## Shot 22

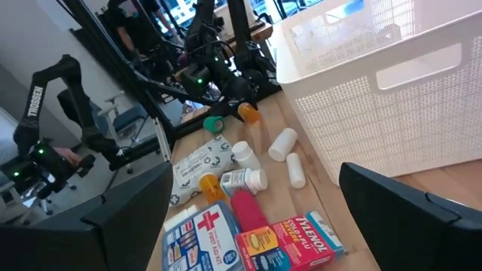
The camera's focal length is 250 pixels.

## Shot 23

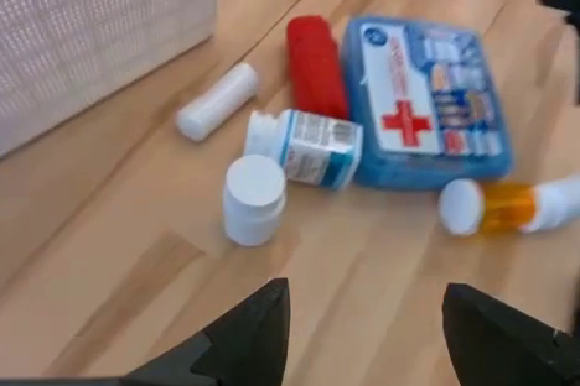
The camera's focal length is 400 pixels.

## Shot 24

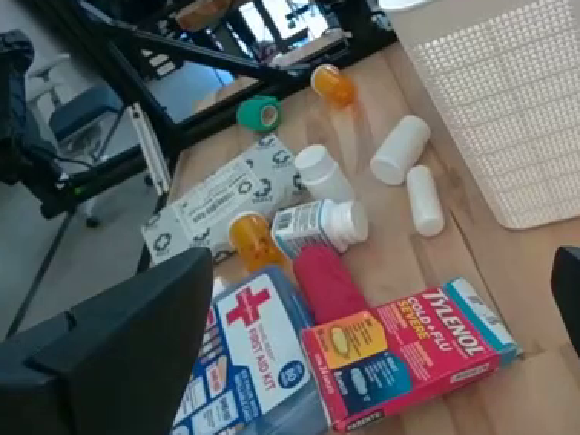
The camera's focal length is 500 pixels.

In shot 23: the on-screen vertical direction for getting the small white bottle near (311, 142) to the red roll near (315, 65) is up
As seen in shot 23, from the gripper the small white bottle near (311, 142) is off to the left.
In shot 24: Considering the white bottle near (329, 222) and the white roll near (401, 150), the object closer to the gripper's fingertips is the white bottle.
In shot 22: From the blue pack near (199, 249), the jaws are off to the right as seen in the photo.
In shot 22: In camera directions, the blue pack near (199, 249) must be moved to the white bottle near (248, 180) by 8 cm right, 9 cm up and 9 cm forward.
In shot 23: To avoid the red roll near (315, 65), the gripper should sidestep right.
